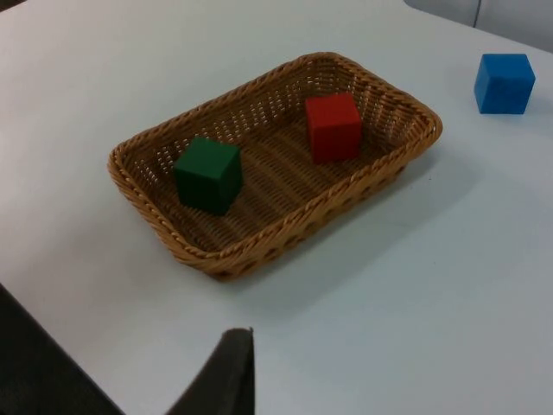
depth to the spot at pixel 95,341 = 17.4 in.
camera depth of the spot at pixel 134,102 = 26.5 in.
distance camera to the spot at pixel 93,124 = 25.4 in.
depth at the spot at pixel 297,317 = 17.6 in.
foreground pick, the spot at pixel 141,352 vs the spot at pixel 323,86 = The spot at pixel 141,352.
